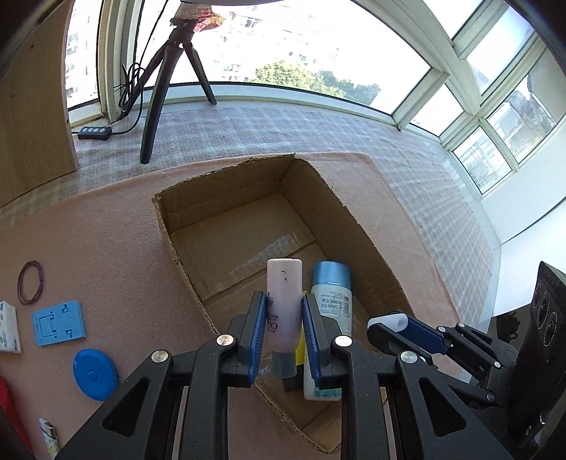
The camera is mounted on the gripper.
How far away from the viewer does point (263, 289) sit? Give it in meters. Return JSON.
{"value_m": 0.214}

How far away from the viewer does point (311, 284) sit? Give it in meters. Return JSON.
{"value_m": 0.238}

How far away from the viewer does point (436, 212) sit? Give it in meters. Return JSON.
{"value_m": 0.481}

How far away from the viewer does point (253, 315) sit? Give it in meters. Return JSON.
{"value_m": 0.099}

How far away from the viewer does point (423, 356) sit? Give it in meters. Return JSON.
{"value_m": 0.103}

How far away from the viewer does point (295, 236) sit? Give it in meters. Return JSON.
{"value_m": 0.256}

